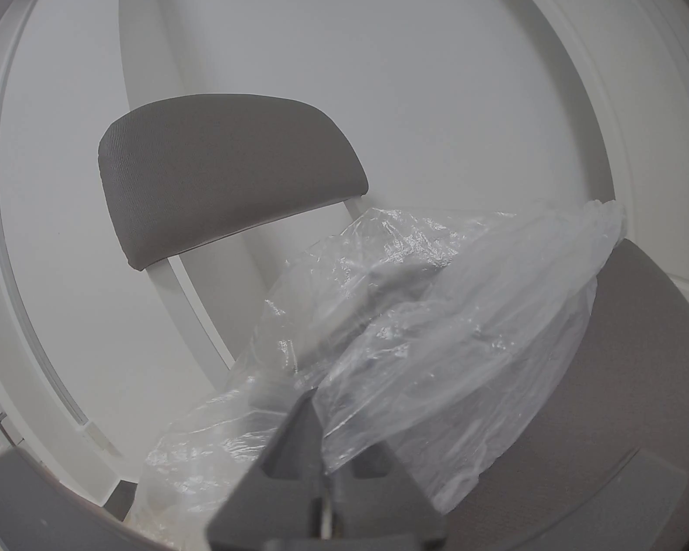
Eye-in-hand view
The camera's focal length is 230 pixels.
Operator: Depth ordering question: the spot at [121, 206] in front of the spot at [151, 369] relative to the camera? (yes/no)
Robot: Yes.
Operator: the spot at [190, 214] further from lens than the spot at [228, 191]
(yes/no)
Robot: No.
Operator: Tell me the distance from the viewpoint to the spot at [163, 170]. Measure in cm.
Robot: 16.7 cm.
